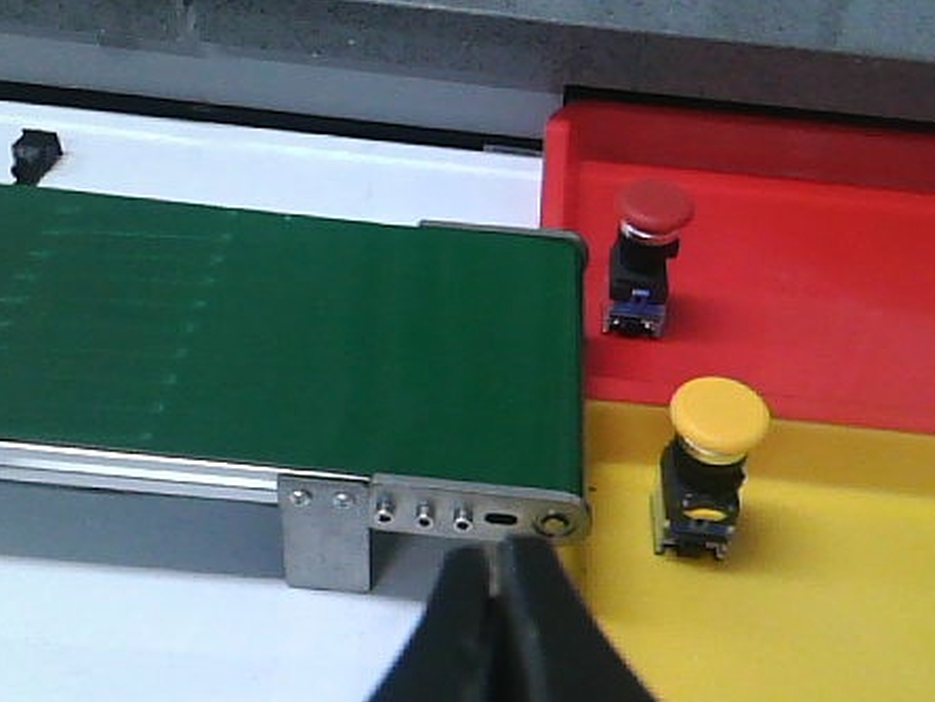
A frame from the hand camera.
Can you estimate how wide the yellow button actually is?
About 3.7 cm.
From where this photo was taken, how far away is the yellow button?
About 39.1 cm.
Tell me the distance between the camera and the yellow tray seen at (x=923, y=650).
About 40.9 cm.
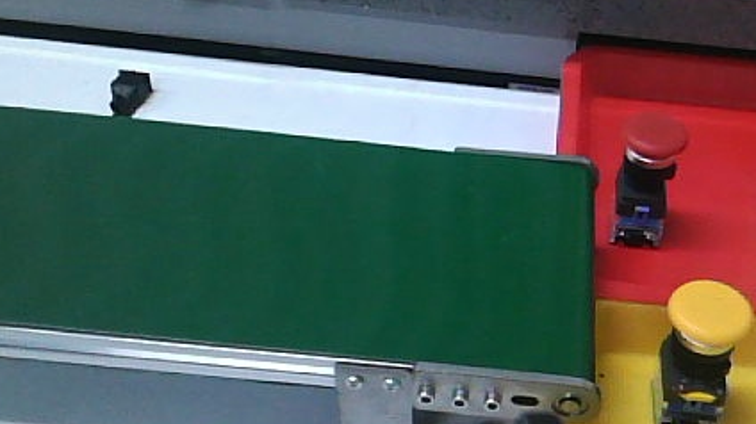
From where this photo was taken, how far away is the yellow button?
About 39.2 cm.
